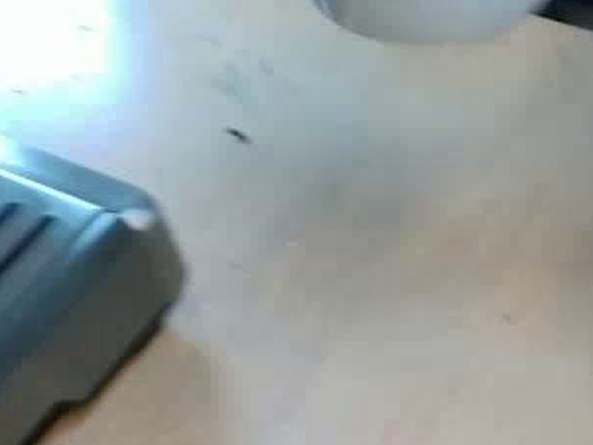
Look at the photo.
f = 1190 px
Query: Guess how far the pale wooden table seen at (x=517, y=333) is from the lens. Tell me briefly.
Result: It's about 48 centimeters away.
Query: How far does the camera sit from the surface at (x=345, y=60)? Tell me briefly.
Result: Around 62 centimeters.
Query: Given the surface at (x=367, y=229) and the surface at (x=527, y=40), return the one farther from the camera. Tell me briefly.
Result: The surface at (x=527, y=40) is more distant.
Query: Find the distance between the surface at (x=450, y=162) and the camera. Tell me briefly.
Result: That's 56 centimeters.
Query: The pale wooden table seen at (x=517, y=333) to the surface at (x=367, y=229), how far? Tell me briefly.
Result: Somewhere around 9 centimeters.
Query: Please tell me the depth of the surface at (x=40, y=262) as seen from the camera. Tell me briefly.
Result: Somewhere near 44 centimeters.
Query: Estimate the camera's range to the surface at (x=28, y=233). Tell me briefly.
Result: About 45 centimeters.
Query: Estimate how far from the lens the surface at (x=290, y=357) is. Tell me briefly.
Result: It's about 48 centimeters away.
